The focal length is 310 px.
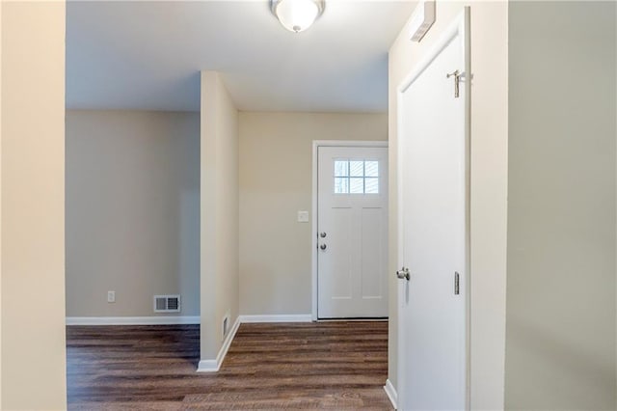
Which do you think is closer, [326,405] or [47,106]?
[47,106]

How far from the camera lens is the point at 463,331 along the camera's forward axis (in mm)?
1119

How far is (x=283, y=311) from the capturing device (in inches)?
134

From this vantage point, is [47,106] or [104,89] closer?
[47,106]

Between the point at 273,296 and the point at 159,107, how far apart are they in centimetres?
233

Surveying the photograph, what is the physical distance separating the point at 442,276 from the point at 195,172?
278 cm

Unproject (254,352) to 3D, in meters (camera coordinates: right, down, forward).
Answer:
(-0.46, 1.26, 2.64)

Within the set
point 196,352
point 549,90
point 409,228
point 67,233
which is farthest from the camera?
point 67,233

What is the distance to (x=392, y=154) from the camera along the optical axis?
1926mm

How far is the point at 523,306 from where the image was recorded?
919 millimetres

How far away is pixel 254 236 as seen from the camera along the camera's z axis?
339 centimetres

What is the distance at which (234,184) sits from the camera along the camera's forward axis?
3186mm

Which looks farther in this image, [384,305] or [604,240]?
[384,305]

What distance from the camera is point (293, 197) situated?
11.2ft

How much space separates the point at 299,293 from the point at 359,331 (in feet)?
2.44

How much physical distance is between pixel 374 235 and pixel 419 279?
1904mm

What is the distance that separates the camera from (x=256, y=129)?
3.39m

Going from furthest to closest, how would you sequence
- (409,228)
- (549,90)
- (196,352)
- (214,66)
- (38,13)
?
1. (196,352)
2. (214,66)
3. (409,228)
4. (549,90)
5. (38,13)

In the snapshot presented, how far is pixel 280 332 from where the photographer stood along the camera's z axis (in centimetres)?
308

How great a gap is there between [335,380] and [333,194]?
184 centimetres

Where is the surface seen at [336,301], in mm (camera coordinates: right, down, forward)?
(315, 1062, 3418)

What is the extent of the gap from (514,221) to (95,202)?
372 centimetres

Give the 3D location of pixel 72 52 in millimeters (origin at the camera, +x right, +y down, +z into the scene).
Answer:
(-1558, -1010, 2041)
